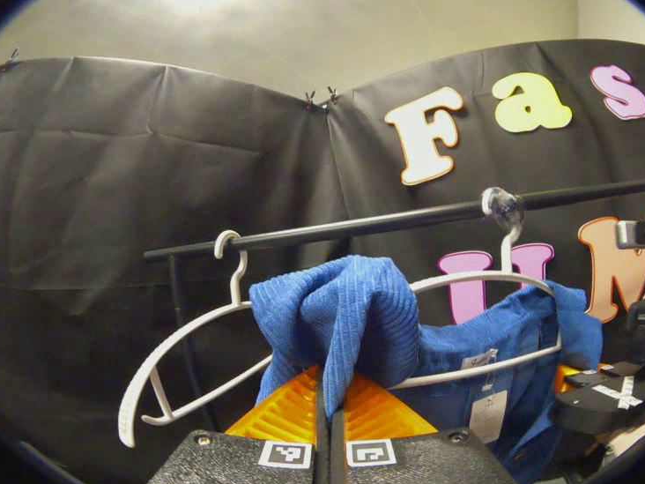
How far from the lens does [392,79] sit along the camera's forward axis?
841 mm

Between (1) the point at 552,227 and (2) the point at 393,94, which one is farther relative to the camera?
(2) the point at 393,94

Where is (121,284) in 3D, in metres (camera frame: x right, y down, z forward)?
(-0.374, 0.091, 0.422)

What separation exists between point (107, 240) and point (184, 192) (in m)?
0.208

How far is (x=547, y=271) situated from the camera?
504 mm

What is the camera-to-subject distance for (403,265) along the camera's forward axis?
774 millimetres

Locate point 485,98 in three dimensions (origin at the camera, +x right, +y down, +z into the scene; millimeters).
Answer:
(478, -478, 624)

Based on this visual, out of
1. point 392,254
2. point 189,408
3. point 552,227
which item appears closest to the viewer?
point 189,408

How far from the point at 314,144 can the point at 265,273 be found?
0.545 m

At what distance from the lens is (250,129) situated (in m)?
0.731

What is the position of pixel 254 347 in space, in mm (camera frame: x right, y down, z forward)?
(-162, 283, 609)

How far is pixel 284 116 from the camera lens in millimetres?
844

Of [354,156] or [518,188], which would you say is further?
[354,156]

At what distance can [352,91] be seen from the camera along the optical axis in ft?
3.113

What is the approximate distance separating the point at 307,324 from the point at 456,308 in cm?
67.5

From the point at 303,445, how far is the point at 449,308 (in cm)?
73.2

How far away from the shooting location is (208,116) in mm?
634

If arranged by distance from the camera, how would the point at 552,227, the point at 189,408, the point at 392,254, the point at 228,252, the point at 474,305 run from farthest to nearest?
the point at 392,254 → the point at 474,305 → the point at 552,227 → the point at 228,252 → the point at 189,408

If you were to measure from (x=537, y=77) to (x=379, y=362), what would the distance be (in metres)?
0.946

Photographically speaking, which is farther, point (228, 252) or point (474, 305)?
point (474, 305)

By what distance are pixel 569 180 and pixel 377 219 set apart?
62.0cm

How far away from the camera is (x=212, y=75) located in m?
0.668

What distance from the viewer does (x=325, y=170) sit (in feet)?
3.008
